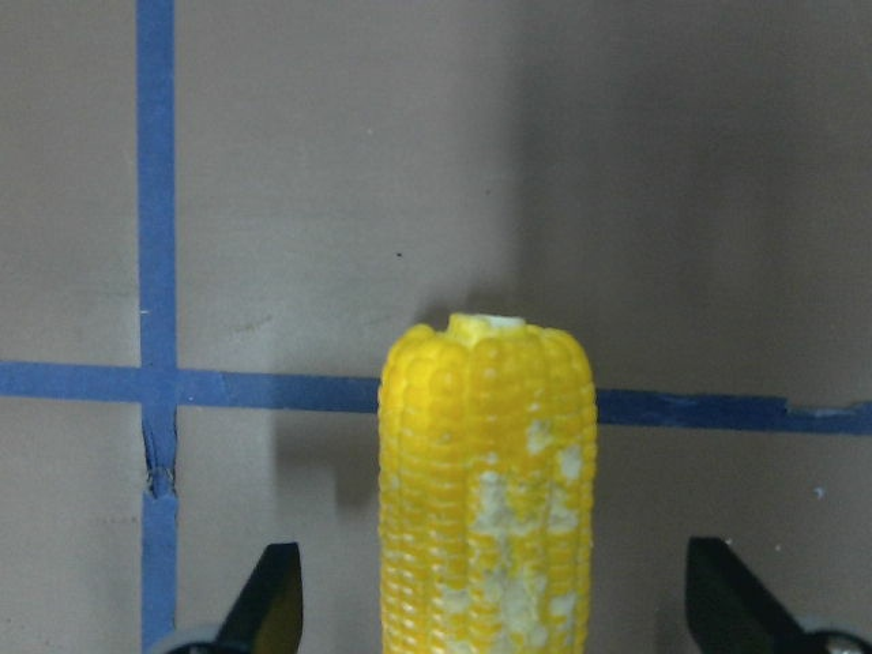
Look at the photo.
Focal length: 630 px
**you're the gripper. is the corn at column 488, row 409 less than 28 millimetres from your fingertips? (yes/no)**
No

